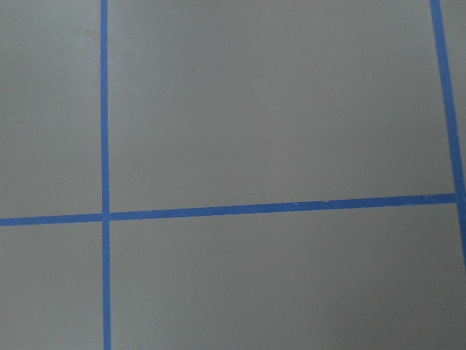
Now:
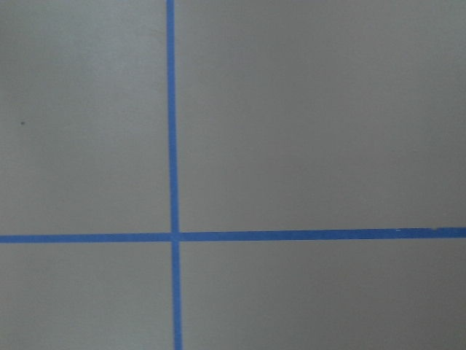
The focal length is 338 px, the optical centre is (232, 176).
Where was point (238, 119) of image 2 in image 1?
[162, 109]
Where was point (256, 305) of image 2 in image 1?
[176, 276]
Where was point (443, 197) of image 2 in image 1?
[334, 174]
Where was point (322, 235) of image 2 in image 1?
[233, 211]
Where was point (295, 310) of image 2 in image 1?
[210, 278]
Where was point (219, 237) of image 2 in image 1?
[145, 215]
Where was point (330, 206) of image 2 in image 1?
[240, 185]
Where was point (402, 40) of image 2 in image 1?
[301, 38]
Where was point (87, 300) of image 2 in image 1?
[26, 278]
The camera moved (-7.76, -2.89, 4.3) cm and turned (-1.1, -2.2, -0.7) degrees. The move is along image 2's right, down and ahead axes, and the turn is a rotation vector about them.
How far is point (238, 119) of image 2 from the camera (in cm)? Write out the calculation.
In image 1: (162, 109)
Lens distortion: small
With the camera's turn undone = (162, 109) rotated by (1.1, 2.2, 0.7) degrees = (176, 102)
Shift in x = 176 - 238 = -62 px
Pixels from centre = 176 - 232 = -56 px
Depth = (focal length * move right - pixels from centre * move ahead) / shift = (338 * (-7.76) - (-56) * 4.3) / (-62) = (-2622.88 - (-240.8)) / (-62) = -2382.08 / (-62) = 38.4 cm
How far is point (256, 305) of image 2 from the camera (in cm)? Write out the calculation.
In image 1: (176, 276)
Lens distortion: small
With the camera's turn undone = (176, 276) rotated by (1.1, 2.2, 0.7) degrees = (188, 268)
Shift in x = 188 - 256 = -68 px
Pixels from centre = 188 - 232 = -44 px
Depth = (focal length * move right - pixels from centre * move ahead) / shift = (338 * (-7.76) - (-44) * 4.3) / (-68) = (-2622.88 - (-189.2)) / (-68) = -2433.68 / (-68) = 35.8 cm
